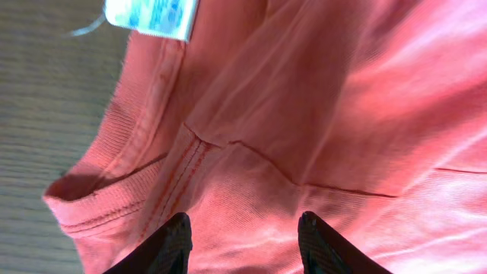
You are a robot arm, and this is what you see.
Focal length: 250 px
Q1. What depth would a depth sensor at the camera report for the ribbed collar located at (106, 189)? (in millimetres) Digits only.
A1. 109

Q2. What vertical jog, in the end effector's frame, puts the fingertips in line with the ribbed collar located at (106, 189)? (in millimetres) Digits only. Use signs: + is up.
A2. 3

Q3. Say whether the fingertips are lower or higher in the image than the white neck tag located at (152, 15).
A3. lower

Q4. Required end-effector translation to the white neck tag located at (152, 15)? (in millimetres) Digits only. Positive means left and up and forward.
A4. 37, 73, 39

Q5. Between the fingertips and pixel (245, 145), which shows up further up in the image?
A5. pixel (245, 145)

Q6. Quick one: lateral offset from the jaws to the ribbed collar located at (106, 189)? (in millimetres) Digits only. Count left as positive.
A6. 61

